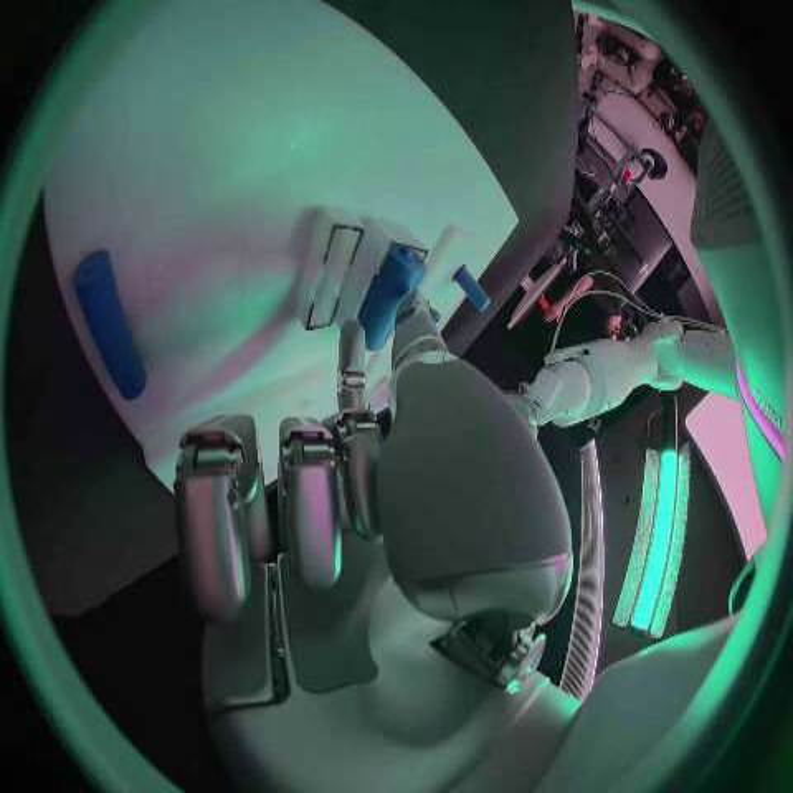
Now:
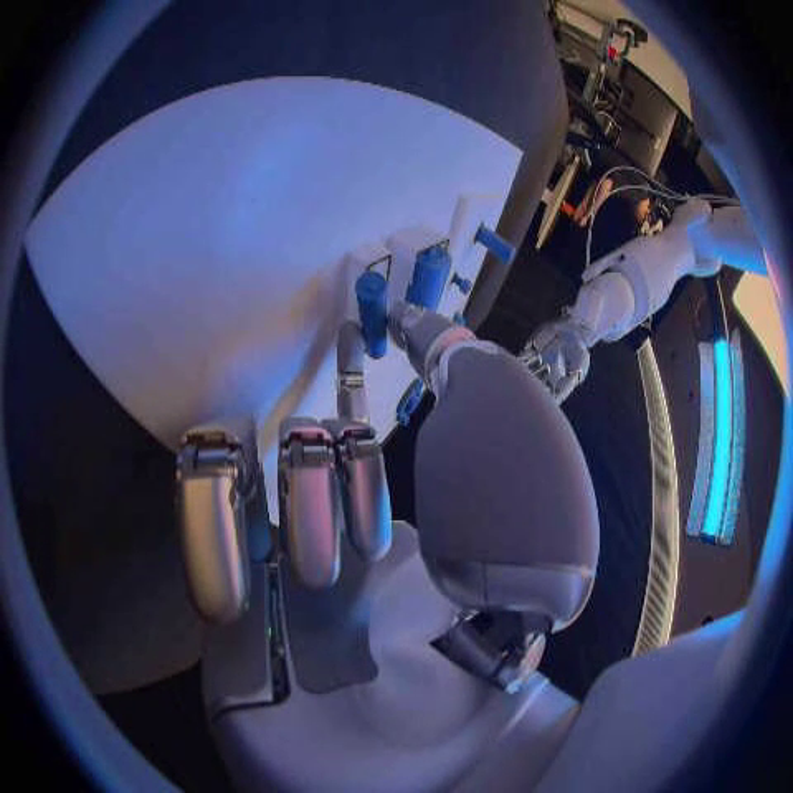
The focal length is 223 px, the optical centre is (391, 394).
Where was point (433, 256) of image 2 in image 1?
[409, 259]
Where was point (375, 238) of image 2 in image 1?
[354, 208]
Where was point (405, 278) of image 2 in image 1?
[372, 263]
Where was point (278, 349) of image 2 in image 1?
[218, 271]
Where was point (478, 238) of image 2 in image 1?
[457, 278]
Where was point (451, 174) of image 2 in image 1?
[447, 195]
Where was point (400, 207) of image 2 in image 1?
[388, 194]
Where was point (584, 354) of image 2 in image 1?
[534, 429]
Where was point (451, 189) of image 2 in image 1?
[444, 210]
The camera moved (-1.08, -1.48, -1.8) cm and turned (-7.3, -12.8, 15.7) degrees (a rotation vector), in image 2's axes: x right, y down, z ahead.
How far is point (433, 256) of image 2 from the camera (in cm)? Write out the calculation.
In image 1: (409, 259)
Lens distortion: too large to triangulate
Depth by eye ≈ 12.7 cm
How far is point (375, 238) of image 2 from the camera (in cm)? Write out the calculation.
In image 1: (354, 208)
Lens distortion: too large to triangulate
Depth by eye ≈ 11.4 cm
